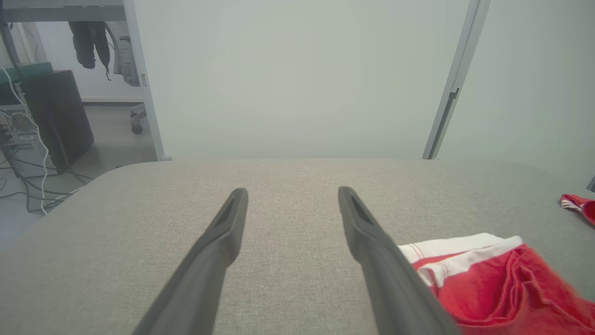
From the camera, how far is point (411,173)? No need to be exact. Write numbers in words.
Forty-six centimetres

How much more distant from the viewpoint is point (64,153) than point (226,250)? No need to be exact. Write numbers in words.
One hundred twelve centimetres

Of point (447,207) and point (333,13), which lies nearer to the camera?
Point (447,207)

